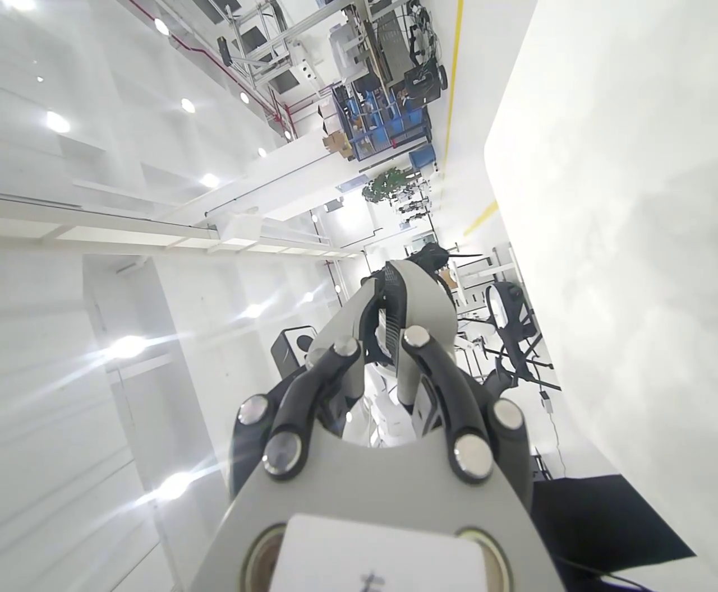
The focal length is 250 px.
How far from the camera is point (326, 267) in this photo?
34.436 ft

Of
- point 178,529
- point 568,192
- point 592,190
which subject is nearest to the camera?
point 592,190

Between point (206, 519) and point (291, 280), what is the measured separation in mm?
6316

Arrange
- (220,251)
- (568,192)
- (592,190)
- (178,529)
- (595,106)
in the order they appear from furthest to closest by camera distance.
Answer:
(220,251) → (178,529) → (568,192) → (592,190) → (595,106)

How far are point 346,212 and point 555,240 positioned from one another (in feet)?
29.194

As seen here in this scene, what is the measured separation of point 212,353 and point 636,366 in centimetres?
820.4

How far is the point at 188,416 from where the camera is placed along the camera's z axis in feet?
19.395

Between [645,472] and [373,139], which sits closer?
[645,472]

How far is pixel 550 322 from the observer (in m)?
0.439

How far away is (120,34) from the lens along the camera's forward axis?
566.0 cm

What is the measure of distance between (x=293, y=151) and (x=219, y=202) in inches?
98.95

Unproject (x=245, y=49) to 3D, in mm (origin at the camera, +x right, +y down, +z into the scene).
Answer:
(-1830, -3083, 3382)

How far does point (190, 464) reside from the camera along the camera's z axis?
5686mm

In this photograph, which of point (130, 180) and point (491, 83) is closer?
point (491, 83)

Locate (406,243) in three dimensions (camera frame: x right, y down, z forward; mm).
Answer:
(903, -1195, 8783)

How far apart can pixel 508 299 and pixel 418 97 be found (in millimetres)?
2977

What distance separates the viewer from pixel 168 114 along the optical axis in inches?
249.46

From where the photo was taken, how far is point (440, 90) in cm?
337.9

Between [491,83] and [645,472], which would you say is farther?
[491,83]

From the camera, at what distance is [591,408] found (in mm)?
386

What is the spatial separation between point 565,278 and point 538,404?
4160 millimetres

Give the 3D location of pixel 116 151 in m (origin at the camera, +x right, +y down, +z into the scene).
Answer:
(-5.779, -2.767, 5.468)

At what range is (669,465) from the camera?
0.819ft
